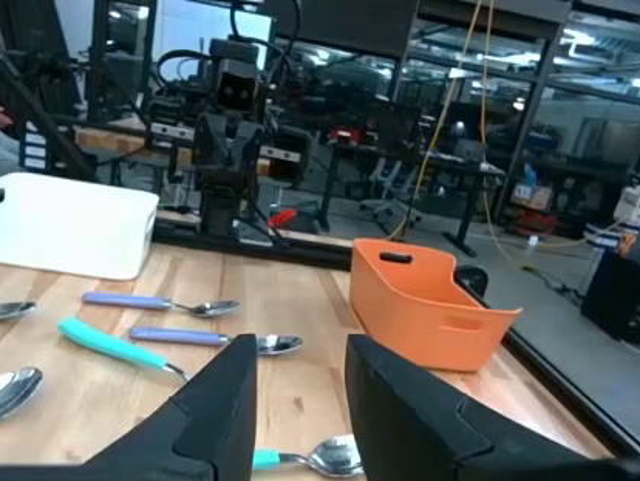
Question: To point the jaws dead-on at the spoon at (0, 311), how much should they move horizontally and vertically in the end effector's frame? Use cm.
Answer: 24.0 left; 12.8 down

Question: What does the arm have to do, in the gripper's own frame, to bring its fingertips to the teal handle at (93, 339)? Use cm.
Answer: 14.9 left; 13.8 down; 26.7 forward

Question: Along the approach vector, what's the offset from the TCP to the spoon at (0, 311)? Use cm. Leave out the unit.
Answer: 30.0

